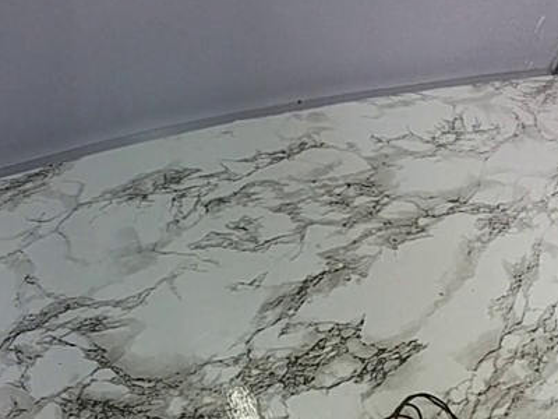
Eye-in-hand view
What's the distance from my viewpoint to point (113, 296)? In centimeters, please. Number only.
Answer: 37.1
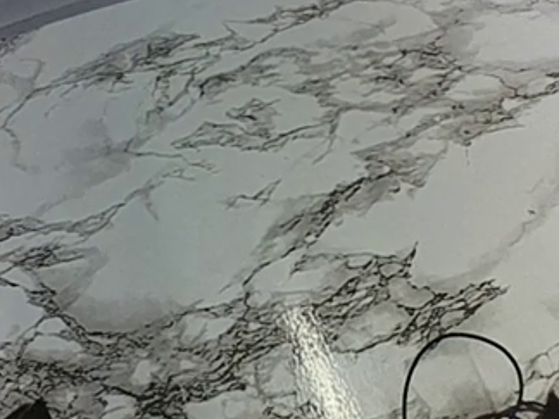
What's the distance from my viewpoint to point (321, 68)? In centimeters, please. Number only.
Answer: 39.6
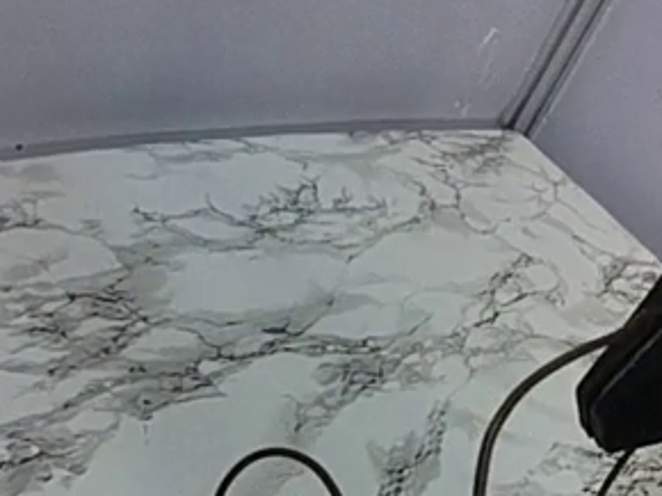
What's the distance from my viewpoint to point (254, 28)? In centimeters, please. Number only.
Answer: 57.0
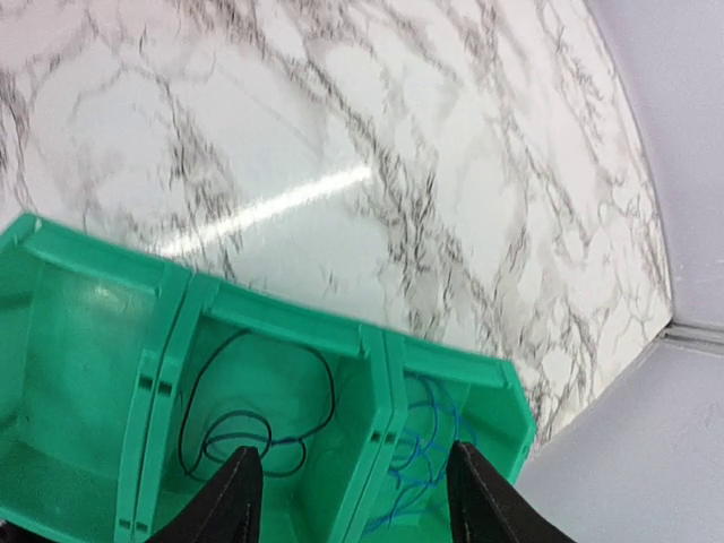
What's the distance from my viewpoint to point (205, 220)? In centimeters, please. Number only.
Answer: 24.1
